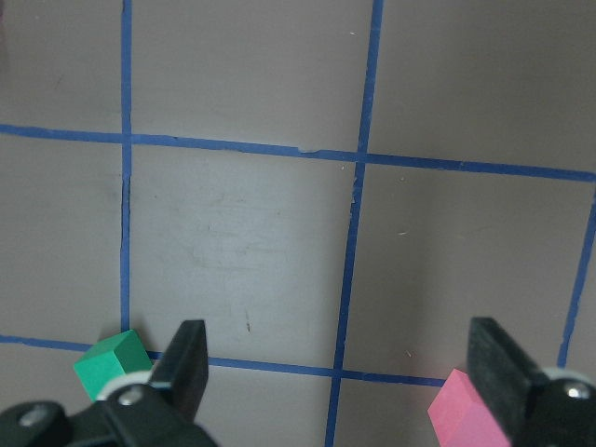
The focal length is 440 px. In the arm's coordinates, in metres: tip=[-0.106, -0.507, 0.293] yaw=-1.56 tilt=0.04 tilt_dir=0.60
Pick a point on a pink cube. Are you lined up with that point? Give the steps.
Pink cube: at (462, 419)
Going straight down, the gripper lands at: (330, 211)
Offset right in the picture: about 0.122 m
Offset up in the picture: about -0.188 m
Picture right, in the arm's axes = (cos(yaw), sin(yaw)) = (cos(-1.56), sin(-1.56)) = (0.011, -1.000)
Picture up, in the arm's axes = (-sin(yaw), cos(yaw)) = (1.000, 0.011)
Move = offset right * picture right + offset up * picture up = 0.122 * (0.011, -1.000) + (-0.188) * (1.000, 0.011) = (-0.187, -0.124) m
New position = tip + move = (-0.106, -0.507) + (-0.187, -0.124) = (-0.293, -0.631) m
Distance to move = sqrt((-0.187)^2 + (-0.124)^2) = 0.224 m
Lined up (within 0.02 m)? 0.224 >= 0.02, so no
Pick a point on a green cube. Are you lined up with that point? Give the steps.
Green cube: at (121, 354)
Going straight down, the gripper lands at: (330, 211)
Offset right in the picture: about -0.207 m
Offset up in the picture: about -0.136 m
Picture right, in the arm's axes = (cos(yaw), sin(yaw)) = (cos(-1.56), sin(-1.56)) = (0.011, -1.000)
Picture up, in the arm's axes = (-sin(yaw), cos(yaw)) = (1.000, 0.011)
Move = offset right * picture right + offset up * picture up = -0.207 * (0.011, -1.000) + (-0.136) * (1.000, 0.011) = (-0.138, 0.206) m
New position = tip + move = (-0.106, -0.507) + (-0.138, 0.206) = (-0.244, -0.301) m
Distance to move = sqrt((-0.138)^2 + 0.206^2) = 0.248 m
Lined up (within 0.02 m)? 0.248 >= 0.02, so no
